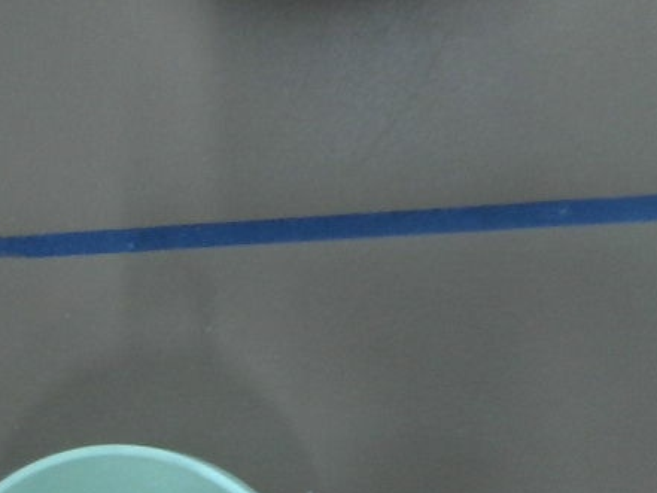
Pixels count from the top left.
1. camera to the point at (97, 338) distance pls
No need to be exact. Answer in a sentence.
Its depth is about 275 mm.
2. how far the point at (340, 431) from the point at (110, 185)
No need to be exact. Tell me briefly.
Around 136 mm.
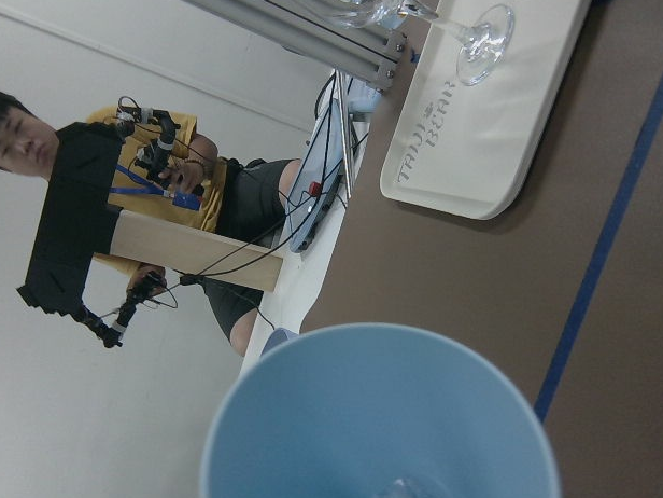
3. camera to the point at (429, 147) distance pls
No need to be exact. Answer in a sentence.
Its depth is about 482 mm.
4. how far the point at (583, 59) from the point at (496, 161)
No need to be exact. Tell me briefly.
Around 87 mm.
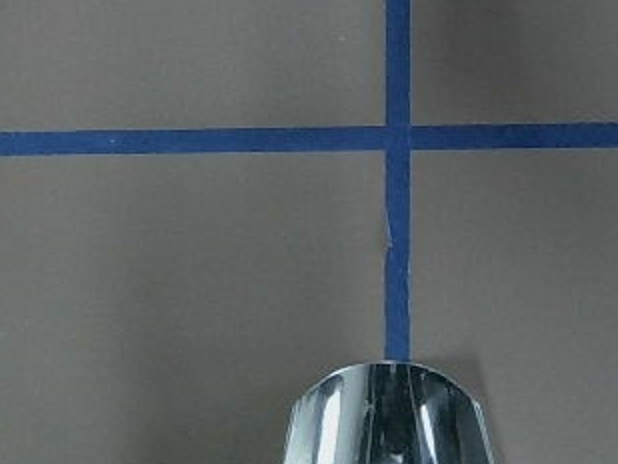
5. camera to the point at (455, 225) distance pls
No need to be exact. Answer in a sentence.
Its depth is about 369 mm.
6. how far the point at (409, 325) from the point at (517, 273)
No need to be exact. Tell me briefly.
Around 48 mm.
